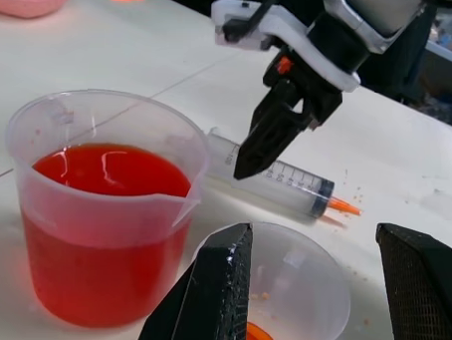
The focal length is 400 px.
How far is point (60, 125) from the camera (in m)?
0.218
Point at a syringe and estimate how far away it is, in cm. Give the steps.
Position in the image: (286, 184)
Endpoints: (272, 200), (288, 165)
Span in pixels = √((288 - 272)² + (200 - 165)²) = 38 px
Actual span ≈ 3.7 cm
Depth = focal length · actual span / span in pixels = 400 · 3.7 / 38 = 38.9 cm
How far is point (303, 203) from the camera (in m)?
0.372
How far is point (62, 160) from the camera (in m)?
0.221
